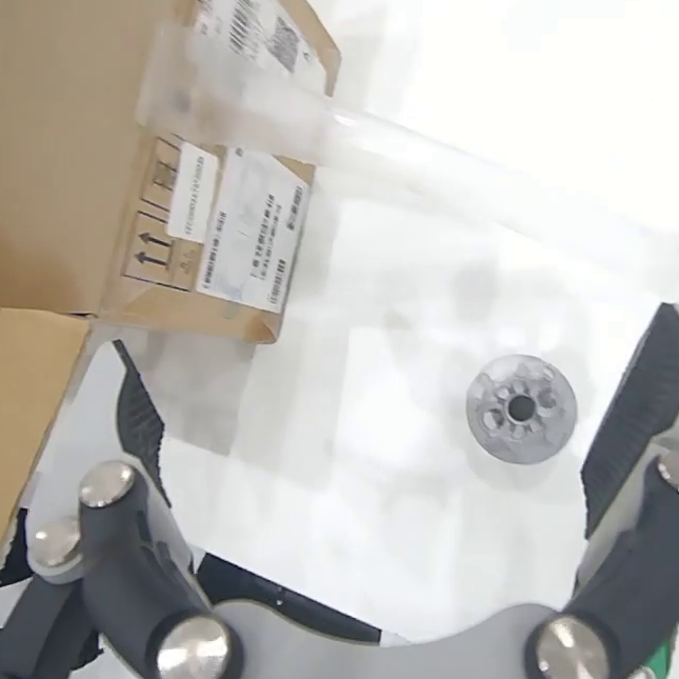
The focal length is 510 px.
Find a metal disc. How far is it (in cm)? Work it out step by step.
Location: (519, 401)
Edge pixels: (466, 409), (576, 409)
Size in pixels = 576 - 466 = 110 px
Physical size ~ 5.9 cm
Depth = focal length * physical size / size in pixels = 510 * 5.9 / 110 = 27.4 cm
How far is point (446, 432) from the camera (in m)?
0.339
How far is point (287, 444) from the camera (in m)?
0.375
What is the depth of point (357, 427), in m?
0.360
